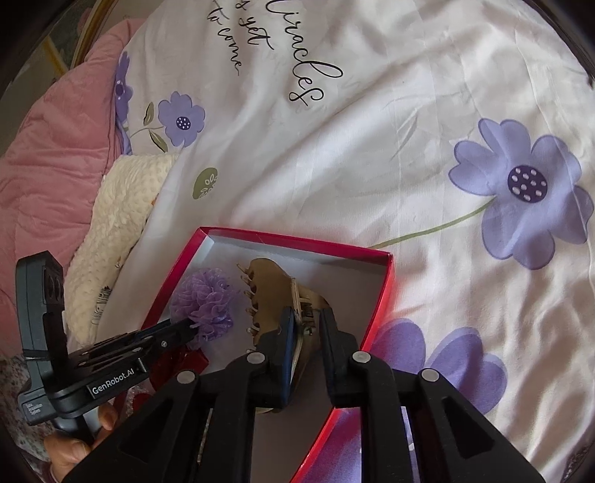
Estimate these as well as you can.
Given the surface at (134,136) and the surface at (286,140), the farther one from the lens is the surface at (134,136).
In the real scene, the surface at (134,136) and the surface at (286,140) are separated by 0.48 m, point to point.
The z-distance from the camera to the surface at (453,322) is 0.12 m.
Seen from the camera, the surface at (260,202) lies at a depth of 0.23 m.
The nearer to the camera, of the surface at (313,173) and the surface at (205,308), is the surface at (205,308).
